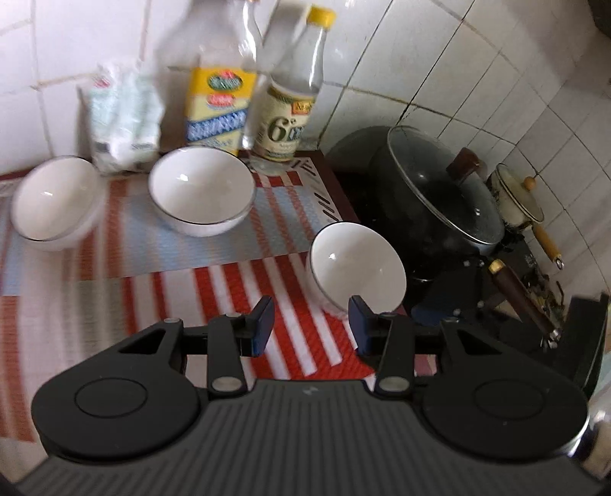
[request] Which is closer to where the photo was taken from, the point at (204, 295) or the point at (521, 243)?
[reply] It's the point at (204, 295).
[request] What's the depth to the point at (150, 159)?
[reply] I'd estimate 320 millimetres.
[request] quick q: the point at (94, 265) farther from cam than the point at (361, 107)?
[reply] No.
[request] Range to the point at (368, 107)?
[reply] Maybe 461 millimetres.
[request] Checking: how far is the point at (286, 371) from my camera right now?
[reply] I'd say 262 millimetres.
